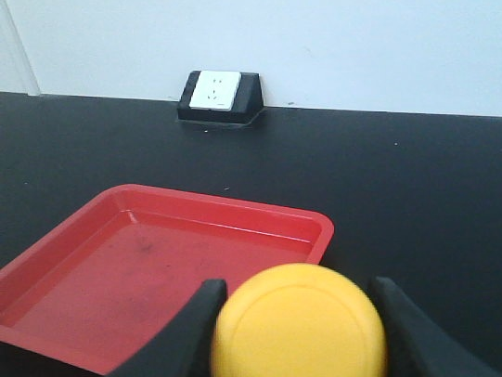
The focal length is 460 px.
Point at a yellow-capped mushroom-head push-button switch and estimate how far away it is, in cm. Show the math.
Pixel: (298, 359)
Edges: (212, 350), (385, 350)
Size in pixels = 385 − 212 = 173 px
Physical size ≈ 3.3 cm
Depth = focal length × physical size ÷ size in pixels = 460 × 3.3 ÷ 173 = 8.8 cm
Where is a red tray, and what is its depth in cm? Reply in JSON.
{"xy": [96, 288], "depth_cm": 51.2}
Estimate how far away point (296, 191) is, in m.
0.653
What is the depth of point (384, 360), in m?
0.085
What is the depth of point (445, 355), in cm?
7.9
